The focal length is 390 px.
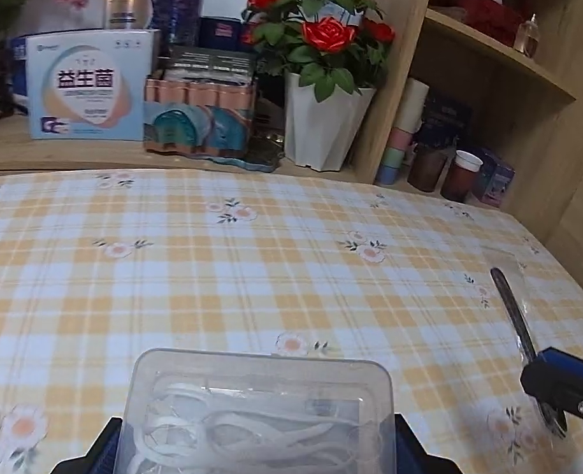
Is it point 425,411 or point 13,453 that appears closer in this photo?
point 13,453

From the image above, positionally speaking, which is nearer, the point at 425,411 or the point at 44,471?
the point at 44,471

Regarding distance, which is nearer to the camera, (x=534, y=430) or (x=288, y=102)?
(x=534, y=430)

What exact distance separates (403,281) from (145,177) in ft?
1.298

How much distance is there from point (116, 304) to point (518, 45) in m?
0.934

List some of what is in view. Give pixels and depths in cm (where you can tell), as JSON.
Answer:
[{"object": "desk", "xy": [193, 249], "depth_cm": 43.5}, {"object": "clear plastic box", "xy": [257, 443]}]

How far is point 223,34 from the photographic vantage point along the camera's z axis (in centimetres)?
82.0

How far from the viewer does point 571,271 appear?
2.545 feet

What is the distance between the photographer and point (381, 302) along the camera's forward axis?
1.412 ft

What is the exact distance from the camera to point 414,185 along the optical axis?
0.864 m

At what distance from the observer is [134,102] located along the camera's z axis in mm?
711

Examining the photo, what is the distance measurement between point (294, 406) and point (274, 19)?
0.676 m

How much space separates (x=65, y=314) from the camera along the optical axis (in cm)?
31.1

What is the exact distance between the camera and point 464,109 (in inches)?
38.66

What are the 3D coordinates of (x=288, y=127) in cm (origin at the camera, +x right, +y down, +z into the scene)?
(-0.2, -22.0, 76.7)

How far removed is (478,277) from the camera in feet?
1.780

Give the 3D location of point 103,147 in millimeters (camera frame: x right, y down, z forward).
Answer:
(-366, -194, 710)

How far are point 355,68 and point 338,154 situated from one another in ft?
0.598
